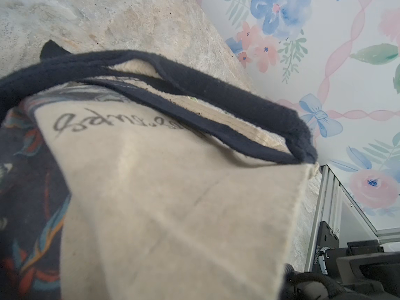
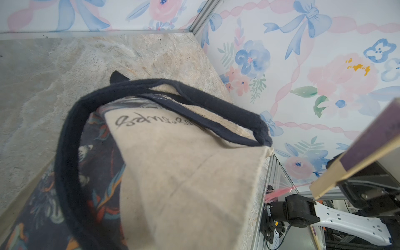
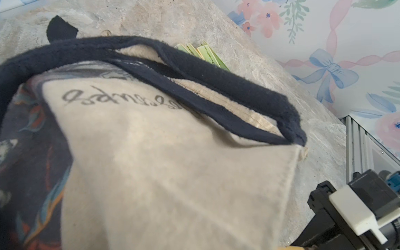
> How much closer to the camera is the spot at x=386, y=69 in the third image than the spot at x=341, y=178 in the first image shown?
13.6 centimetres
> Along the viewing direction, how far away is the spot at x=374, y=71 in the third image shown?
Roughly 63.4 centimetres
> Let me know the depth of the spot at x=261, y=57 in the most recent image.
Roughly 63.9 centimetres
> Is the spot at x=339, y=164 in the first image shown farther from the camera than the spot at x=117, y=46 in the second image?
Yes
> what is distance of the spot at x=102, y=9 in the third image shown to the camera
Roughly 42.7 centimetres
